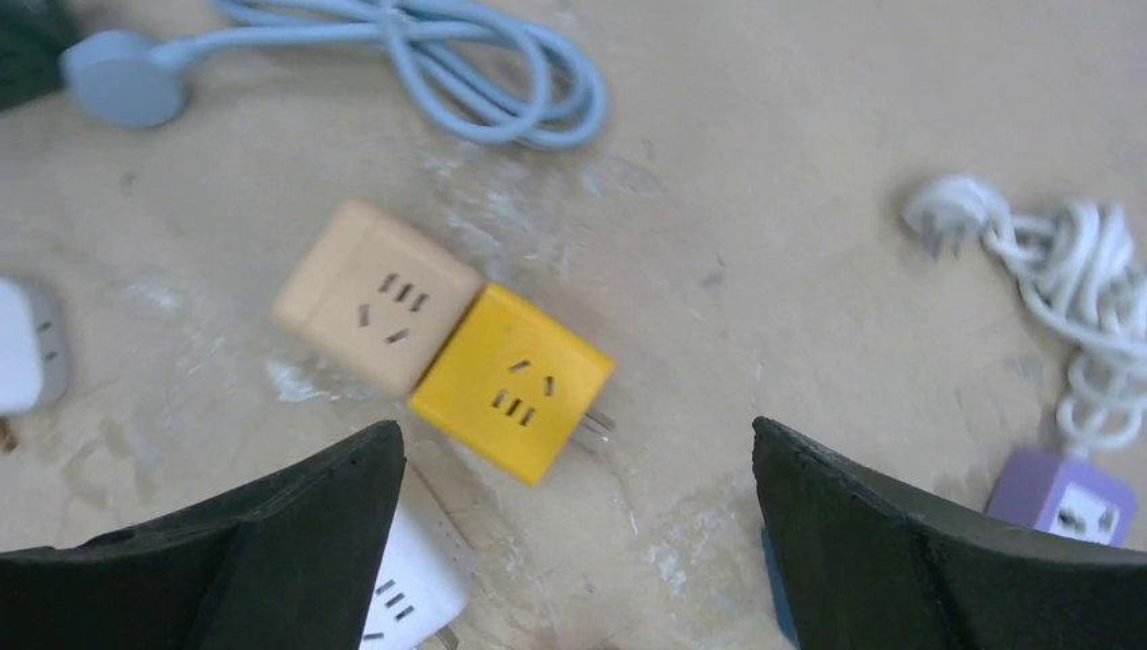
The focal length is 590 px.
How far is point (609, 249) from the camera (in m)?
0.288
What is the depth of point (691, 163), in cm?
29.3
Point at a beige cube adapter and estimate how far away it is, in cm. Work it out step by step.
Position in the image: (380, 291)
Edge pixels: (310, 252), (445, 342)
Size in the image = √((445 - 310)² + (342 - 252)²) = 162 px
Actual size ≈ 5.8 cm
Distance from the camera = focal length · actual size / size in the image = 590 · 5.8 / 162 = 21.1 cm
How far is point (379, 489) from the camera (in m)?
0.127
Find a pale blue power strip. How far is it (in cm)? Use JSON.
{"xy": [125, 68], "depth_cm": 22.8}
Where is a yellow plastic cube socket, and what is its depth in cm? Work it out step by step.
Position in the image: (516, 378)
Edge pixels: (447, 341), (575, 427)
Size in the image = √((575 - 447)² + (427 - 341)²) = 154 px
Actual size ≈ 5.8 cm
Distance from the camera = focal length · actual size / size in the image = 590 · 5.8 / 154 = 22.2 cm
